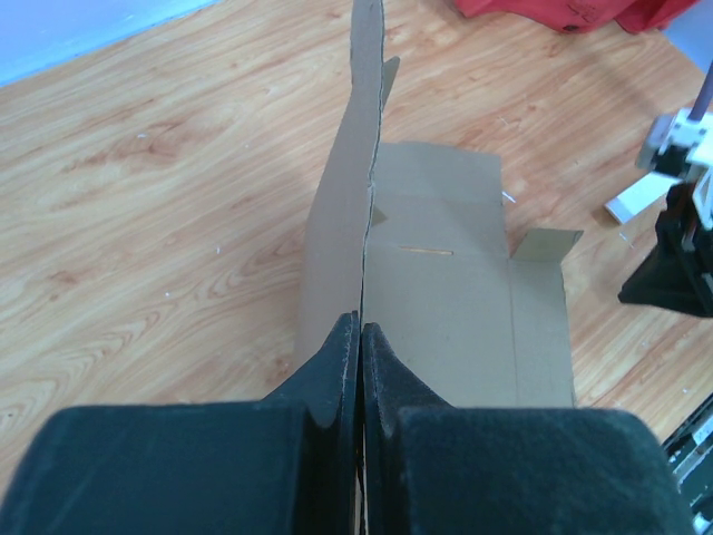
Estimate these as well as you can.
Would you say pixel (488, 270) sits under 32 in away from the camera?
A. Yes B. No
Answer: A
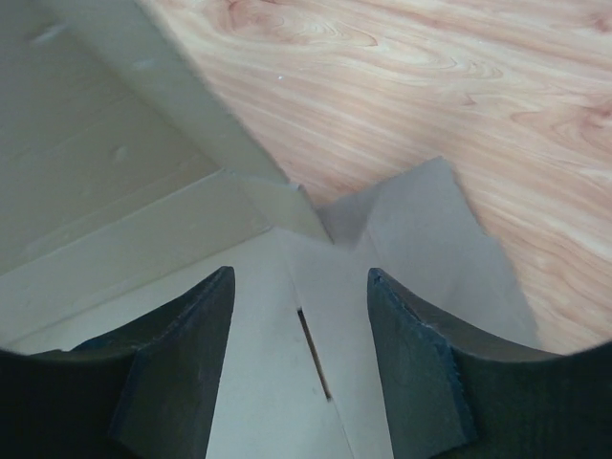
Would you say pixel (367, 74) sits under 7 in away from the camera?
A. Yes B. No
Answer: B
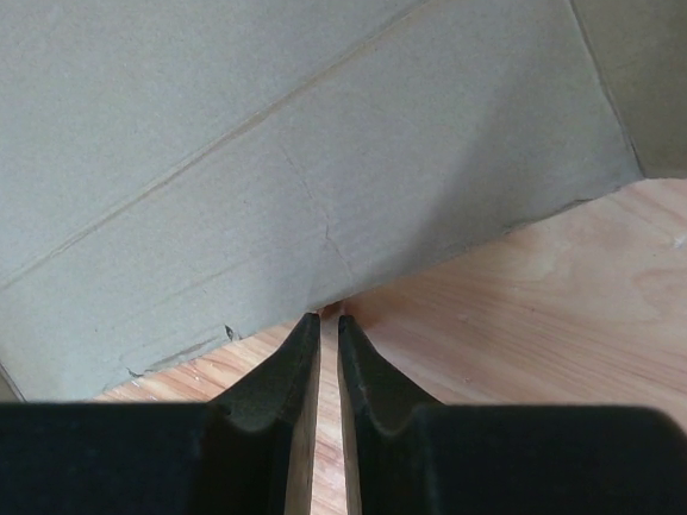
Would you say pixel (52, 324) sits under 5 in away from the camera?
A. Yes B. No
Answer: B
